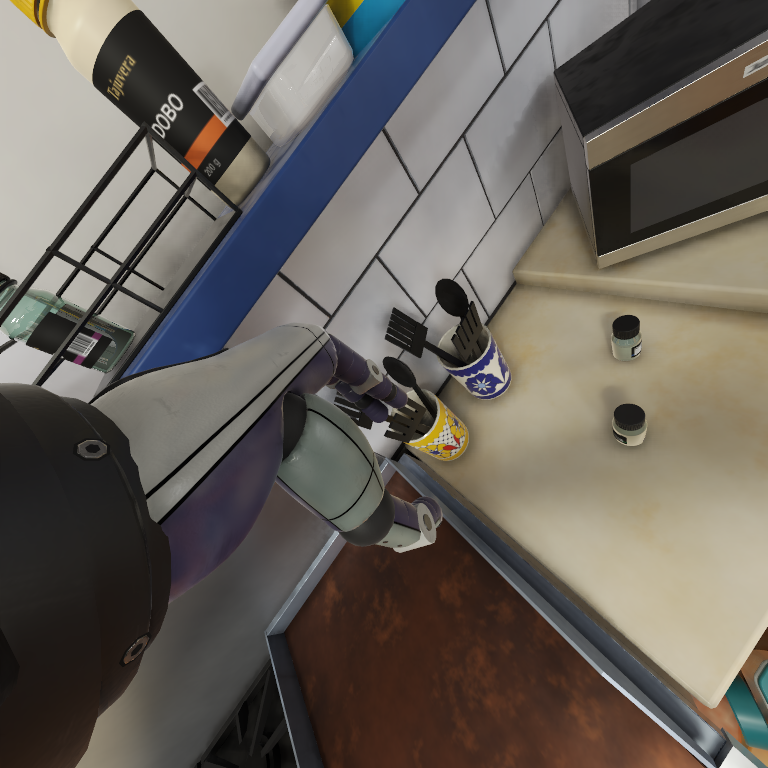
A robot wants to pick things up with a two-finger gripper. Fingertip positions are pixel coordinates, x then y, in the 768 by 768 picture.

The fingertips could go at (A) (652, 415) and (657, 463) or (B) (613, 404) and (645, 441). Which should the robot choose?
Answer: B

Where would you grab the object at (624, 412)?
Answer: [[606, 420], [653, 423]]

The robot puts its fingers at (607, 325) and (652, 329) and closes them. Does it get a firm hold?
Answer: Yes

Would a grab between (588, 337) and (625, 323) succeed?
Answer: No

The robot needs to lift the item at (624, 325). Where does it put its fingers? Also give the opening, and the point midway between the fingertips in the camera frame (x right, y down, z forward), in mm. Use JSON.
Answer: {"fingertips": [[606, 335], [647, 331]], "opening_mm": 58, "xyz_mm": [448, -93, 521]}

